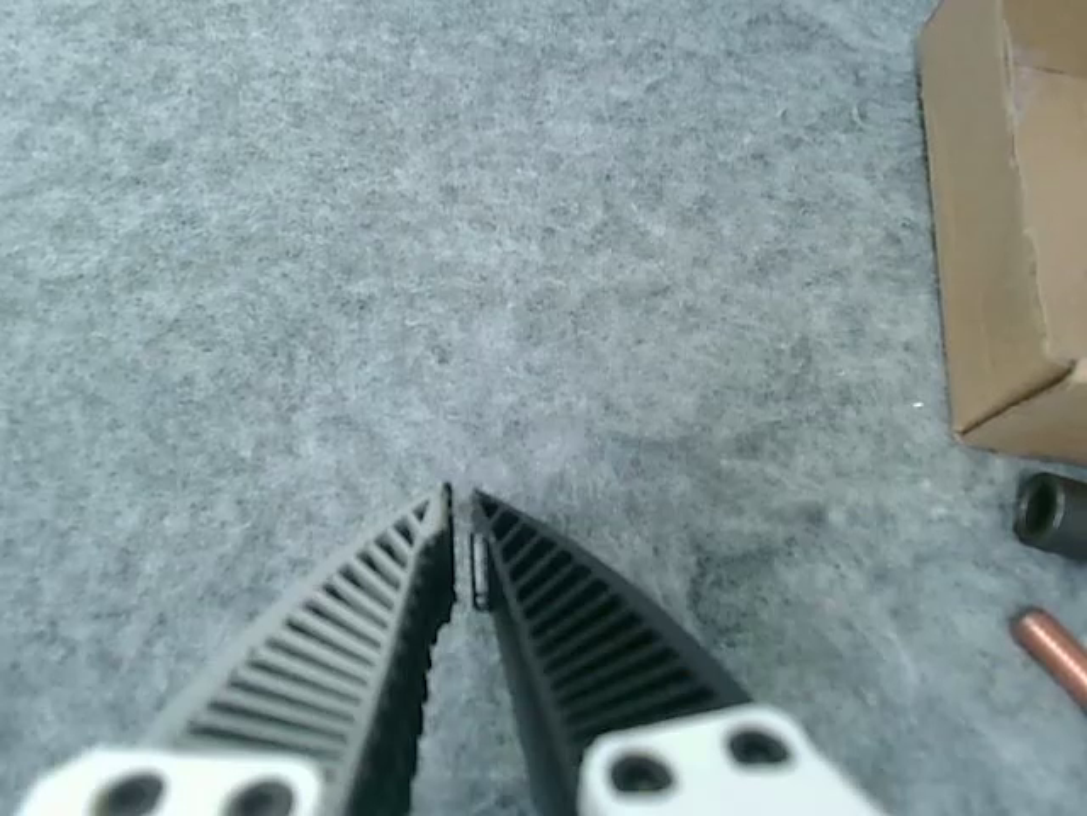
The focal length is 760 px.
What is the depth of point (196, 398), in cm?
17.7
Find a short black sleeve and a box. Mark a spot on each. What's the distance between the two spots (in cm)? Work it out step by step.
Short black sleeve: pixel (1053, 512), depth: about 17.1 cm
Box: pixel (1002, 223), depth: about 18.4 cm
Gap across the image: about 6.8 cm
Depth gap = 18.4 - 17.1 = 1.3 cm
Distance = sqrt(gap across the image^2 + depth gap^2) = sqrt(6.8^2 + 1.3^2) = 6.9 cm
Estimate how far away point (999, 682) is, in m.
0.165
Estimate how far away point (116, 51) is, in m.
0.227
